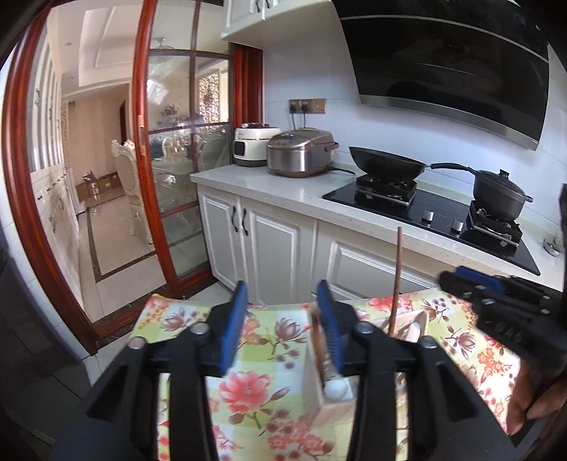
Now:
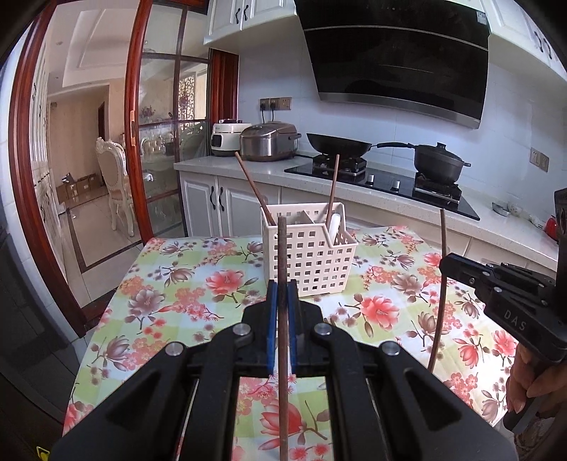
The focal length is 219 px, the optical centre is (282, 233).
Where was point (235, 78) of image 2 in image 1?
[260, 75]
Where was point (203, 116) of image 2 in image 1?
[226, 118]
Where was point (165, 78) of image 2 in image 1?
[179, 77]
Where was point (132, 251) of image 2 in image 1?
[150, 262]
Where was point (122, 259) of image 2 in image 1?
[138, 270]
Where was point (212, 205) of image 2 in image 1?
[234, 227]
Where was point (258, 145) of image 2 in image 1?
[288, 159]
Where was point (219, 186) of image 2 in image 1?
[242, 207]
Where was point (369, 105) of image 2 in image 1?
[417, 113]
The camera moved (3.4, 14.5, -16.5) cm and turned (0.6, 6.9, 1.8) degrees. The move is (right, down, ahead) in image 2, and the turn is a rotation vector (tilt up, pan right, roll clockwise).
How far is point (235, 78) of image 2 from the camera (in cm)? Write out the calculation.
Match in image 1: (260, 75)
Lens distortion: too large to triangulate
Estimated depth ≈ 137.9 cm
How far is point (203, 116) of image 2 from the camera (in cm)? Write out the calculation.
Match in image 1: (226, 118)
Lens distortion: too large to triangulate
Estimated depth ≈ 144.8 cm
